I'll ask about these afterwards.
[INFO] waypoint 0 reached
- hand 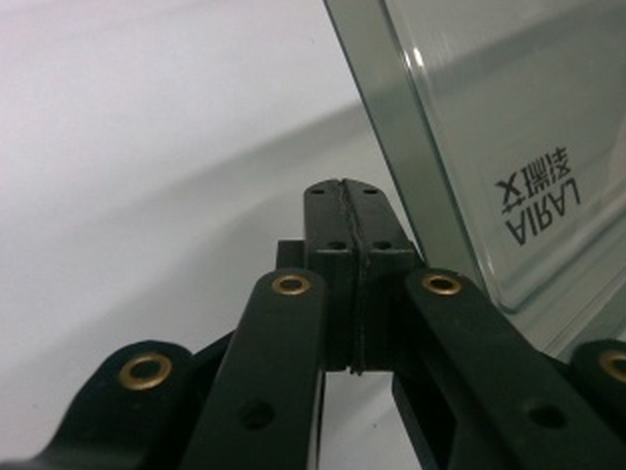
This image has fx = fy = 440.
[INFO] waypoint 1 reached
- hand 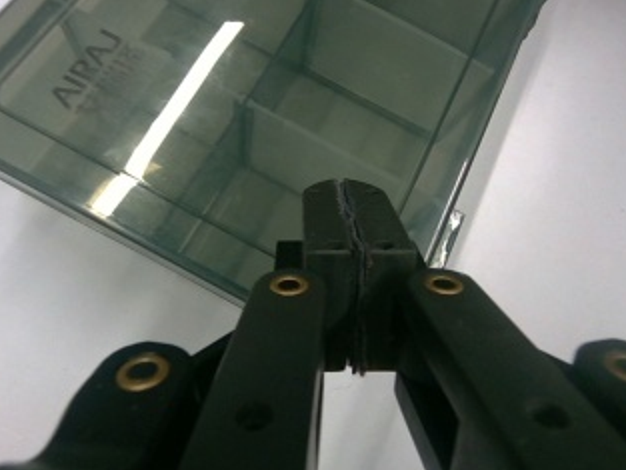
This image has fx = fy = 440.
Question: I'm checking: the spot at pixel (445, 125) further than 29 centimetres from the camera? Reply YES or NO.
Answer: NO

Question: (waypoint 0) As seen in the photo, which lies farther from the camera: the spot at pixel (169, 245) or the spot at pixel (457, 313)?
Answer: the spot at pixel (169, 245)

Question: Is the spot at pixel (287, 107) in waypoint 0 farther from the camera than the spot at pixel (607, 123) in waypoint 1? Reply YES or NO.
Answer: NO

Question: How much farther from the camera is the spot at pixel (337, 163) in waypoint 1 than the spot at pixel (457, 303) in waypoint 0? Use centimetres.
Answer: 9.6 centimetres

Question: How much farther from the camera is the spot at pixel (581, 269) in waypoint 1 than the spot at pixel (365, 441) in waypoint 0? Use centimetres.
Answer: 6.8 centimetres

